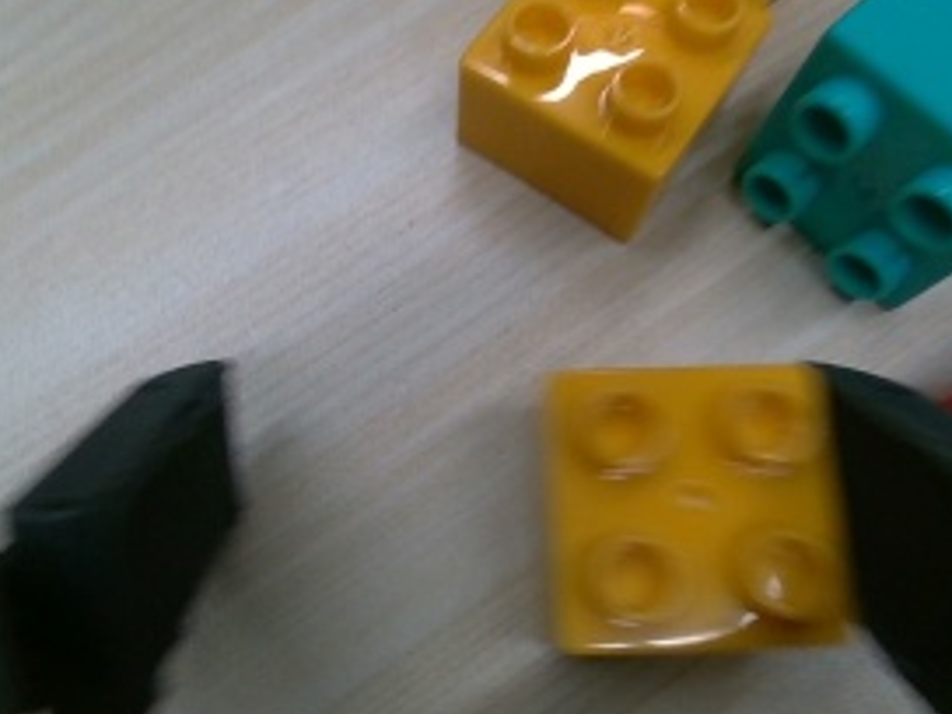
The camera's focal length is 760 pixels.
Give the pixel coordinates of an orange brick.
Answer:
694,512
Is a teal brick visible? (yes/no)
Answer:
yes
